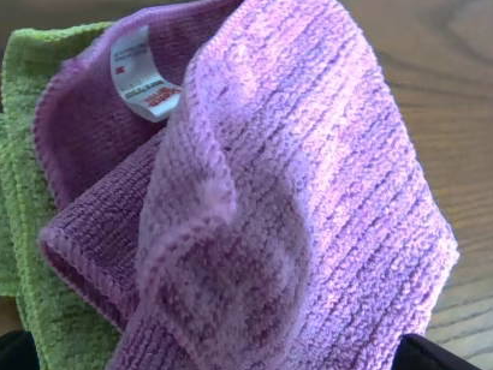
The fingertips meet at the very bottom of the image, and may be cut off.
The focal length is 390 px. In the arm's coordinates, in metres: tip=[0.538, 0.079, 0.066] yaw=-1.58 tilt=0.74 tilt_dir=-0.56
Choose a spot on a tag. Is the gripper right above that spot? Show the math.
Tag: at (148, 93)
Going straight down, the gripper lands at: (206, 352)
Offset right in the image: about -0.007 m
Offset up in the image: about 0.082 m
Image right, in the arm's axes = (cos(yaw), sin(yaw)) = (cos(-1.58), sin(-1.58)) = (-0.009, -1.000)
Image up, in the arm's axes = (-sin(yaw), cos(yaw)) = (1.000, -0.009)
Move = offset right * image right + offset up * image up = -0.007 * (-0.009, -1.000) + 0.082 * (1.000, -0.009) = (0.082, 0.006) m
Goal = tip + move = (0.538, 0.079) + (0.082, 0.006) = (0.620, 0.085) m
Distance to move = sqrt(0.082^2 + 0.006^2) = 0.082 m
Lined up (within 0.02 m)? 0.082 >= 0.02, so no
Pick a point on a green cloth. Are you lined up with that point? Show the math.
Green cloth: at (76, 338)
Going straight down, the gripper lands at: (206, 352)
Offset right in the image: about -0.026 m
Offset up in the image: about -0.001 m
Image right, in the arm's axes = (cos(yaw), sin(yaw)) = (cos(-1.58), sin(-1.58)) = (-0.009, -1.000)
Image up, in the arm's axes = (-sin(yaw), cos(yaw)) = (1.000, -0.009)
Move = offset right * image right + offset up * image up = -0.026 * (-0.009, -1.000) + (-0.001) * (1.000, -0.009) = (-0.001, 0.026) m
Goal = tip + move = (0.538, 0.079) + (-0.001, 0.026) = (0.537, 0.105) m
Distance to move = sqrt((-0.001)^2 + 0.026^2) = 0.026 m
Lined up (within 0.02 m)? 0.026 >= 0.02, so no
